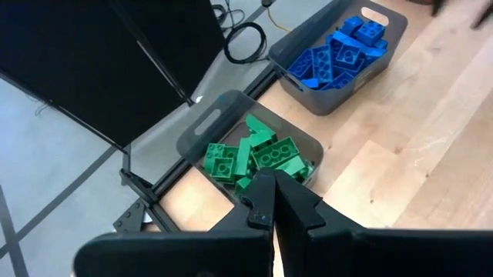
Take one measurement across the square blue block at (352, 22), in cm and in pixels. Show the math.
True size ~ 3.9 cm
Edges: (343, 32), (359, 16)
Size in the image = sqrt((359 - 343)**2 + (32 - 16)**2) = 23 px
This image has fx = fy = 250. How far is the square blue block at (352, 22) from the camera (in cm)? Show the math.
Depth = focal length * true size / size in the image = 250 * 3.9 / 23 = 42.4 cm
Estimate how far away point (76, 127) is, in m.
1.913
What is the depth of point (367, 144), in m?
0.395
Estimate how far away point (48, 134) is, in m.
1.971
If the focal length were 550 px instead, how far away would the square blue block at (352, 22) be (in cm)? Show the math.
Depth = focal length * true size / size in the image = 550 * 3.9 / 23 = 93.3 cm
